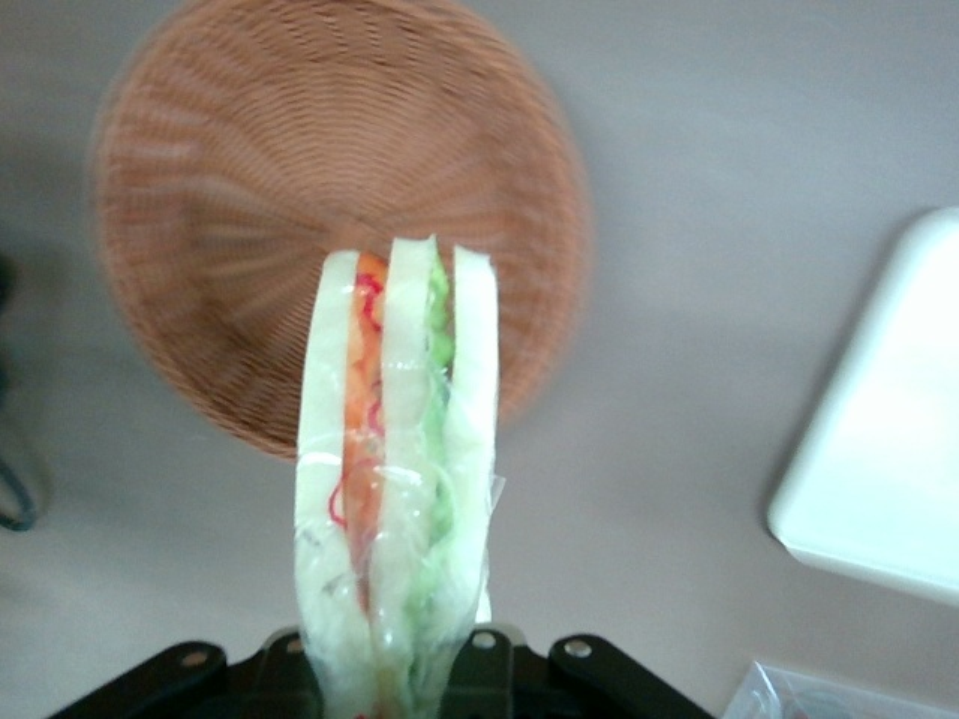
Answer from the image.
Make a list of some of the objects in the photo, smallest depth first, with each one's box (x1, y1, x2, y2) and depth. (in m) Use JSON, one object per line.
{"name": "brown wicker basket", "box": [96, 0, 590, 458], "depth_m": 0.369}
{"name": "black cable", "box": [0, 457, 37, 532], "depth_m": 0.473}

